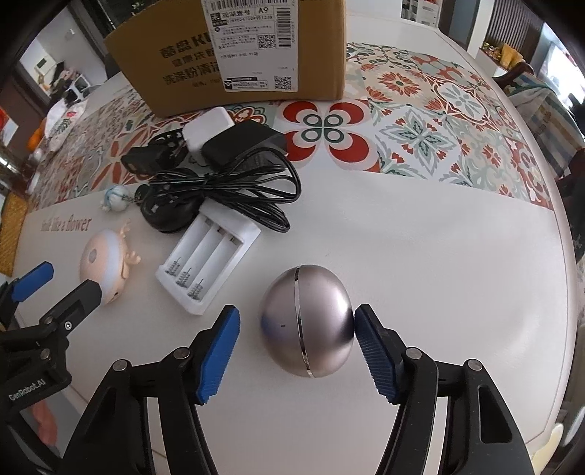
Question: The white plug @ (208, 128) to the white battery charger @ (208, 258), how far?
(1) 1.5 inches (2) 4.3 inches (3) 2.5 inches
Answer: 2

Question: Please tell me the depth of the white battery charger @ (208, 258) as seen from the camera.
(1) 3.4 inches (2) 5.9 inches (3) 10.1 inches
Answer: 2

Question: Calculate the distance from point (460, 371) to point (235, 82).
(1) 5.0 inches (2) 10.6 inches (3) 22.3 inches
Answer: 2

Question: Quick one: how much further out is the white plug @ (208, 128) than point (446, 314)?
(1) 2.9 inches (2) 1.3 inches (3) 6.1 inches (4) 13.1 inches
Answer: 2

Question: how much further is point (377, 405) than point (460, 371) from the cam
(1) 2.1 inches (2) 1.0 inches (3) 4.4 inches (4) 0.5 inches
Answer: 1

